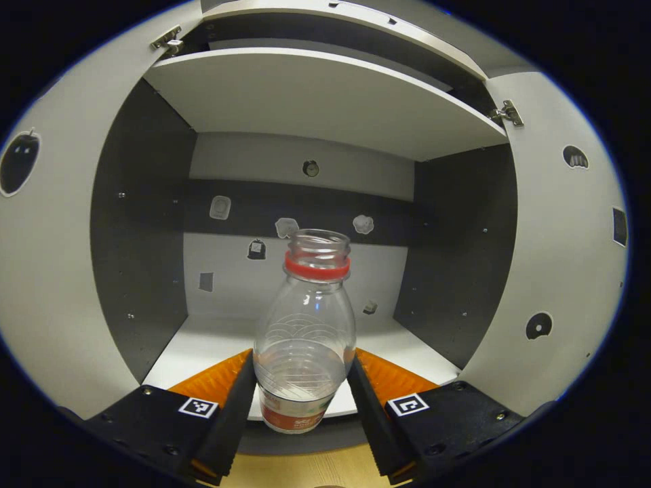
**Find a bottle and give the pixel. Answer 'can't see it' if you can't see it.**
<305, 332>

